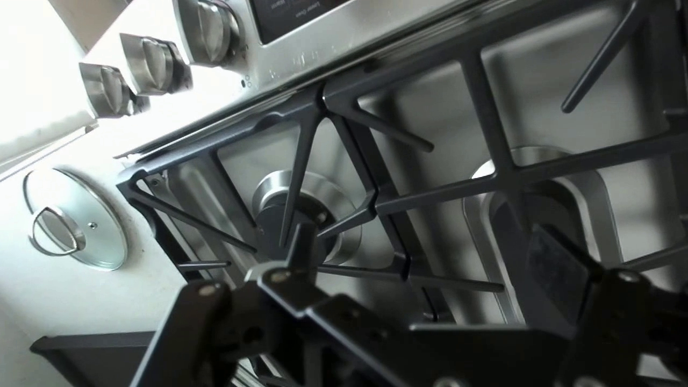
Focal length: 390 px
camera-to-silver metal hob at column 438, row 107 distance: 0.311 meters.
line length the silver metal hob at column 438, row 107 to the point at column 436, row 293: 0.182 meters.
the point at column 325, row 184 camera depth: 0.421 meters.
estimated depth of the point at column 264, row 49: 0.306 meters.
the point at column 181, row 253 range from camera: 0.468 meters.
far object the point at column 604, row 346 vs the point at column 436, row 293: The point at column 436, row 293.
